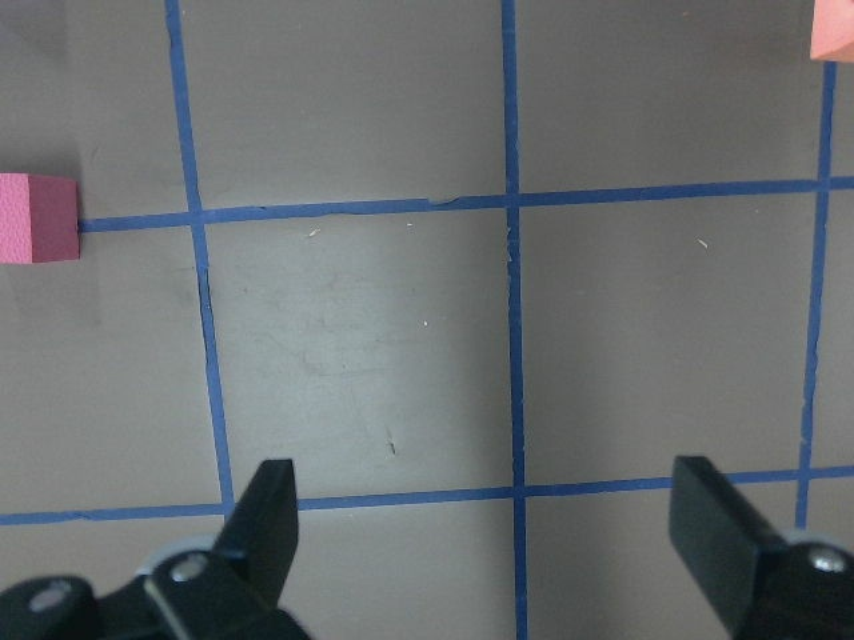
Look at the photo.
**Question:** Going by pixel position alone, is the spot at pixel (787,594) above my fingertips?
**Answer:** No.

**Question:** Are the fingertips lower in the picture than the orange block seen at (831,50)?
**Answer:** Yes.

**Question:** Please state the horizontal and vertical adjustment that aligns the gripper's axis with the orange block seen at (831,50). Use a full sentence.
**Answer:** Aligning the claw with the orange block seen at (831,50) in the gripper's own frame takes 23.0 cm right and 15.6 cm up.

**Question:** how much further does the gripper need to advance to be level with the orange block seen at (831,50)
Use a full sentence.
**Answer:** Depth-wise, along the approach, the orange block seen at (831,50) lies in front of the fingers by 27.4 cm.

